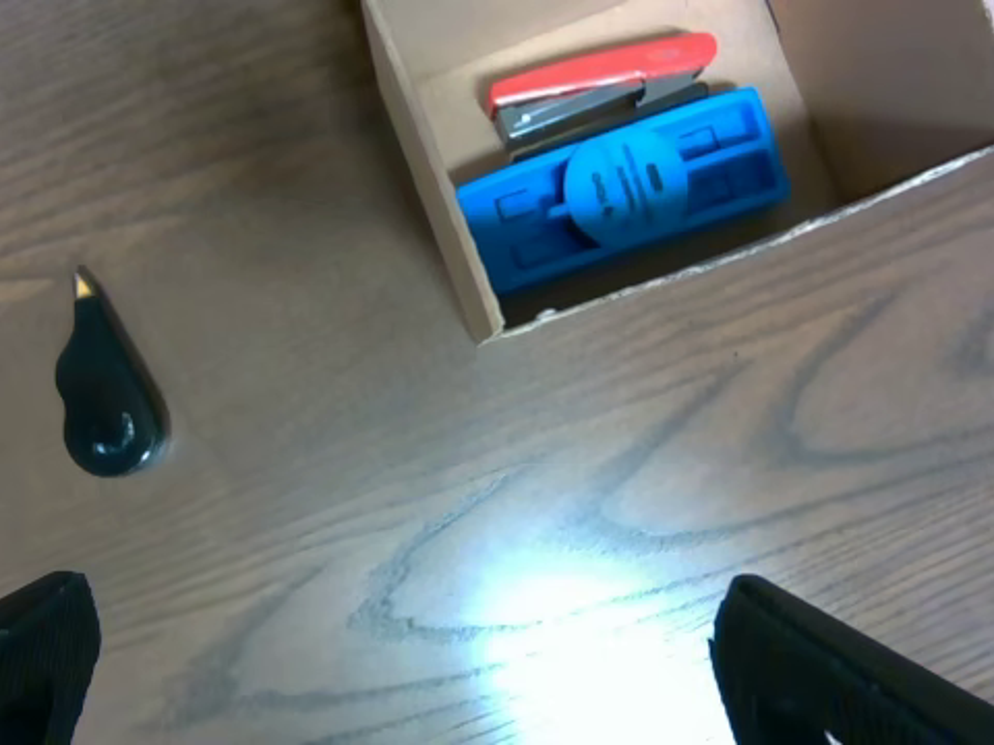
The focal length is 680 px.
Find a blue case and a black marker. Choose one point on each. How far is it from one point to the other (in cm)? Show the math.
Blue case: pixel (676, 172), depth ≈ 29.1 cm
Black marker: pixel (110, 400), depth ≈ 31.0 cm
Offset in the image plane ≈ 27.2 cm
Depth offset = 31.0 - 29.1 = 1.9 cm
Distance = √(offset in the image plane² + depth offset²) = √(27.2² + 1.9²) = 27.3 cm
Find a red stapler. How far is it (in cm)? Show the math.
Location: (570, 100)
Opposite edges: (496, 123), (715, 51)
Apparent size = √((715 - 496)² + (123 - 51)²) = 231 px
True size ≈ 10.0 cm
Distance = focal length × true size / apparent size = 680 × 10.0 / 231 = 29.4 cm
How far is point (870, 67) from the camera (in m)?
0.272
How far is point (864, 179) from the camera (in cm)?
29.5
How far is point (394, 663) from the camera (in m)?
0.323
